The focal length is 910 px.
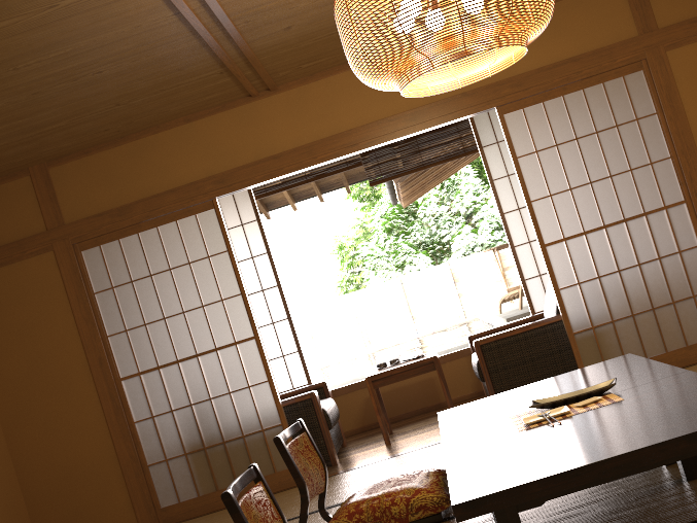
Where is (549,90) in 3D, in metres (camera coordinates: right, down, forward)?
(1.28, -1.09, 5.83)

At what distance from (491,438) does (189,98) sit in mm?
3167

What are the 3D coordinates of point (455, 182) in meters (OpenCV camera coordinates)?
(2.20, -1.62, 18.77)

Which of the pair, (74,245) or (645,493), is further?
(74,245)

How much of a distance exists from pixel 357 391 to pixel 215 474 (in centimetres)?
217

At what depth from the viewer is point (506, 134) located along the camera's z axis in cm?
584

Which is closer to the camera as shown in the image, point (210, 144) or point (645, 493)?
point (645, 493)

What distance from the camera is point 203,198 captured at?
19.6 feet

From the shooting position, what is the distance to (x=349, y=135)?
19.3ft

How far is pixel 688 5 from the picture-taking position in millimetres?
5764

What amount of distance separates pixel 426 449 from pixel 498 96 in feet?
7.49

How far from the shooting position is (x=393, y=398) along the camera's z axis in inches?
295

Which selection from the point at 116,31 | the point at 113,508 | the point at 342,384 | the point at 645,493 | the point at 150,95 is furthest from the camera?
the point at 342,384

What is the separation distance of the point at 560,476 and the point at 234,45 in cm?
320

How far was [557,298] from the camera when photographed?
5782 millimetres

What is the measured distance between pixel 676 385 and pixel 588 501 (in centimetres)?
57

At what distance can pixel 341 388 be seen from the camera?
7525 millimetres

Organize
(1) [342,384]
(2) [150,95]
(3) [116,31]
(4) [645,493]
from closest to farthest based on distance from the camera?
(4) [645,493] → (3) [116,31] → (2) [150,95] → (1) [342,384]

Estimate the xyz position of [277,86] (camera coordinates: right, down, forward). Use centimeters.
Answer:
(-46, -112, 594)

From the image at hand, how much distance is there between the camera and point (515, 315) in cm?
848

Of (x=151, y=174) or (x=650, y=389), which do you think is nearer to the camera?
(x=650, y=389)

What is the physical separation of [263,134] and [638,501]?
3579 millimetres

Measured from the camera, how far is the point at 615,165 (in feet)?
32.9
